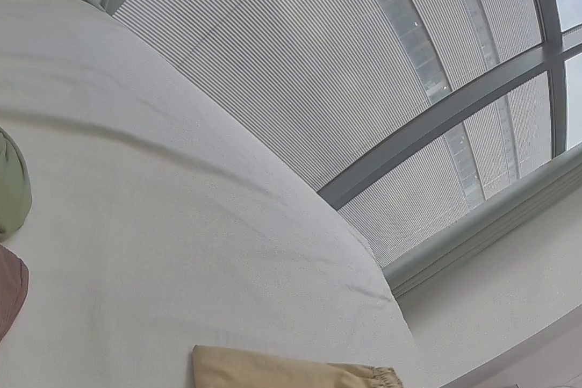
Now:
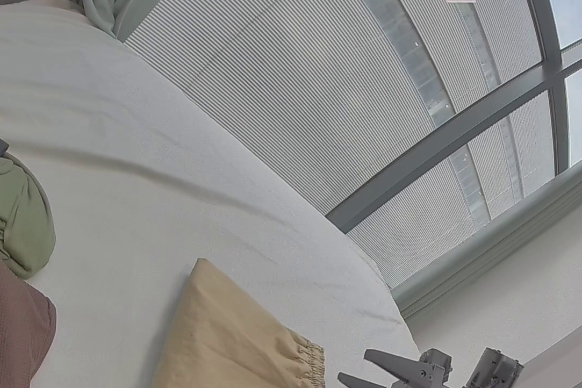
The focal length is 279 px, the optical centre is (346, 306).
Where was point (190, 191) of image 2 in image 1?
[174, 159]
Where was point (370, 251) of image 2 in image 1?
[362, 230]
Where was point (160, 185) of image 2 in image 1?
[143, 152]
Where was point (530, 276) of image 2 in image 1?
[522, 260]
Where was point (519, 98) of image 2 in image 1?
[517, 78]
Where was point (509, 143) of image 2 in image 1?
[507, 127]
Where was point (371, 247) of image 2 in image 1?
[363, 225]
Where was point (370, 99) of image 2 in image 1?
[365, 74]
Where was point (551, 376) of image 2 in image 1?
[540, 360]
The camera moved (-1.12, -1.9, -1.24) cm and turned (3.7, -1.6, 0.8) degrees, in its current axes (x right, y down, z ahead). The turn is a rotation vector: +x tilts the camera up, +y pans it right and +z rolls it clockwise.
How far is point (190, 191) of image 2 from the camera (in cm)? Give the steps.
Same point in image 1: (174, 159)
Lens distortion: too large to triangulate
Depth by eye: about 47.4 cm
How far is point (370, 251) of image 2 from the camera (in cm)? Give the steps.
Same point in image 1: (362, 230)
Lens distortion: small
Without the rotation = (362, 230) rotated by (-3.7, 1.6, -0.8) degrees = (369, 249)
Disparity in y = 249 - 251 = -2 px, too small to triangulate
Depth by eye: about 173.0 cm
